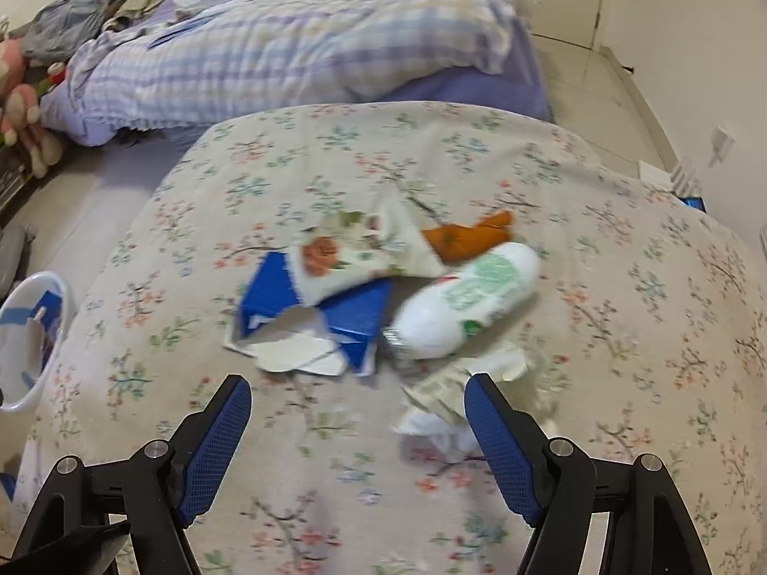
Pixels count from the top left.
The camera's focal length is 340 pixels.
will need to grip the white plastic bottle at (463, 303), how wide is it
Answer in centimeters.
Around 3.8 cm, I'd say.

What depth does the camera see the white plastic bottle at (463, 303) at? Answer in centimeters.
Somewhere near 18.7 cm.

